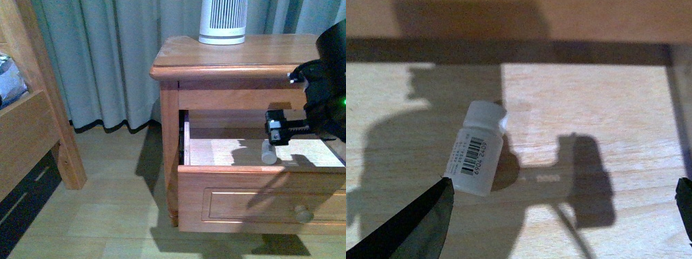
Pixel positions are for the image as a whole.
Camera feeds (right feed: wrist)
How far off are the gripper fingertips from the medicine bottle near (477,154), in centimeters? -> Approx. 7.3 cm.
